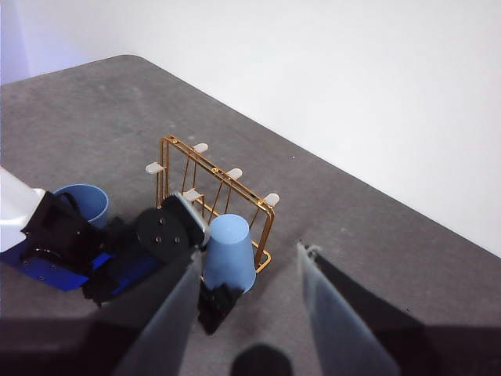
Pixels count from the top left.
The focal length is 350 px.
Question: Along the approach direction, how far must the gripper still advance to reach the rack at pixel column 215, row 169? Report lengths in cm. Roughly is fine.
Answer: 38 cm along the approach axis.

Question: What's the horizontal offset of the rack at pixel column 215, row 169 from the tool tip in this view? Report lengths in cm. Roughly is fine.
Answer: 6 cm to the left to line up with the rack at pixel column 215, row 169.

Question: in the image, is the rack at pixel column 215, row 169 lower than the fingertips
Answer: No.

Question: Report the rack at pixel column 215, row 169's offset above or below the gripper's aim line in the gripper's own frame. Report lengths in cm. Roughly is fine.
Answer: The gripper's vertical error to the rack at pixel column 215, row 169, expressed in its own frame, is 9 cm down.

